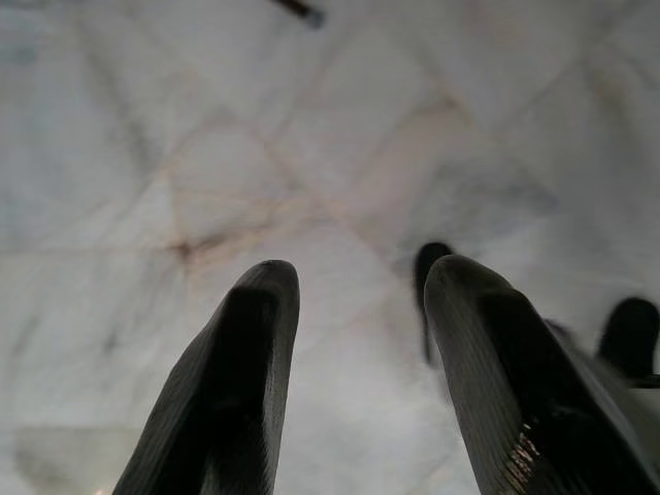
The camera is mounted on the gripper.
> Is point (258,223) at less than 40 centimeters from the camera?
no
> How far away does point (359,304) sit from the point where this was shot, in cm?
about 67.4 centimeters
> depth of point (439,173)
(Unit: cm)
about 64.9 centimeters
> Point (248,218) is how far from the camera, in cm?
about 69.2 centimeters
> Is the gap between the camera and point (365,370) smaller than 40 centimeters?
no
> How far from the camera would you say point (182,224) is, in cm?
about 72.0 centimeters
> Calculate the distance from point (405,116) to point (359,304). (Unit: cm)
about 30.4 centimeters
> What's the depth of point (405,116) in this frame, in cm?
about 65.5 centimeters
